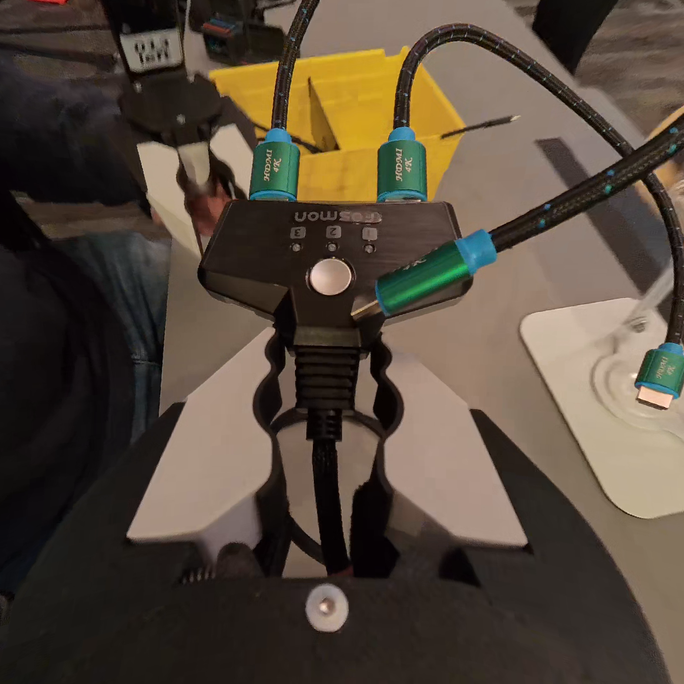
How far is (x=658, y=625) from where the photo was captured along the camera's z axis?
0.276 meters

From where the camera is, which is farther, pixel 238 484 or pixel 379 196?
pixel 379 196

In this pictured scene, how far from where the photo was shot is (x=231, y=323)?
406 millimetres

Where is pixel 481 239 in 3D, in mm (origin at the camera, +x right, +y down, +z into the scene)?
(36, -26, 97)

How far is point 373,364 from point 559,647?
0.092 metres

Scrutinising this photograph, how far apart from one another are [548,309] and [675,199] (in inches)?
6.98

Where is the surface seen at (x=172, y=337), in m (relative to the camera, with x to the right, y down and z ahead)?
(-0.196, -0.002, 0.392)

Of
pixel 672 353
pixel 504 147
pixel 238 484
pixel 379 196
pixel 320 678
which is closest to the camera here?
pixel 320 678

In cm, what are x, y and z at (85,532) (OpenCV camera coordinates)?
(-4.6, 3.4, 5.8)

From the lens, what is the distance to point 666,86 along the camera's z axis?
2152mm

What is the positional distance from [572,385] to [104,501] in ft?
1.408

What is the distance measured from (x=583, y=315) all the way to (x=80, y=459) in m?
0.558

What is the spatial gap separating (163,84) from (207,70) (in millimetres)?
590

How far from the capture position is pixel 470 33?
173 millimetres

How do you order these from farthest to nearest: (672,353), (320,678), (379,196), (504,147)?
(504,147) > (672,353) > (379,196) > (320,678)

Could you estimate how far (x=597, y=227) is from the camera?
0.516 meters

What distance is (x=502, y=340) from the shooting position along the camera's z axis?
1.353ft

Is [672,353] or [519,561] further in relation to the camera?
[672,353]

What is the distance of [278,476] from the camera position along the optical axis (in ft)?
0.236

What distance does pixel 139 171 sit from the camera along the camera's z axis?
0.250m

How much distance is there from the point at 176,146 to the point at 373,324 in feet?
0.849

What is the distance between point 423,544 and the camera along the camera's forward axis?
0.211 feet

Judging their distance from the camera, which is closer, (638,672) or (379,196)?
(638,672)
